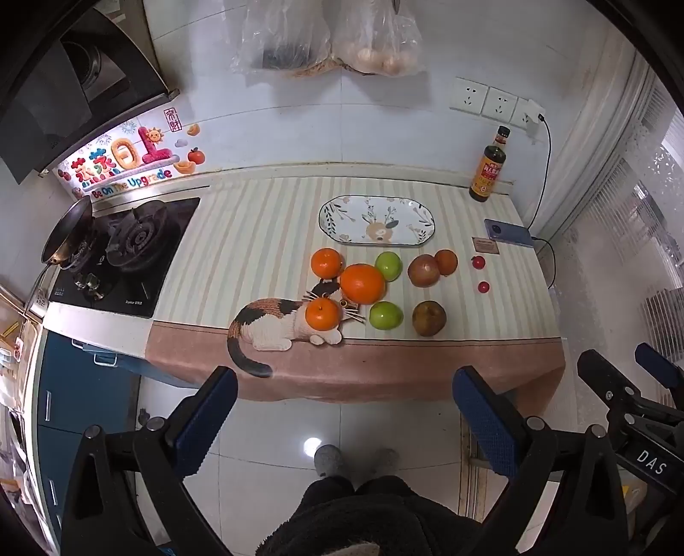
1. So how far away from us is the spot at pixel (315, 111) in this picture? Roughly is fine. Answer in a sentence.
The z-distance from the camera to the spot at pixel (315, 111) is 54 cm.
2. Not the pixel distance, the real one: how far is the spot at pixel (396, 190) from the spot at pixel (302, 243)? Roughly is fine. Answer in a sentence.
The real-world distance between the spot at pixel (396, 190) and the spot at pixel (302, 243) is approximately 31 cm.
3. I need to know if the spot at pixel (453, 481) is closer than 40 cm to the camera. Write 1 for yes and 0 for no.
0
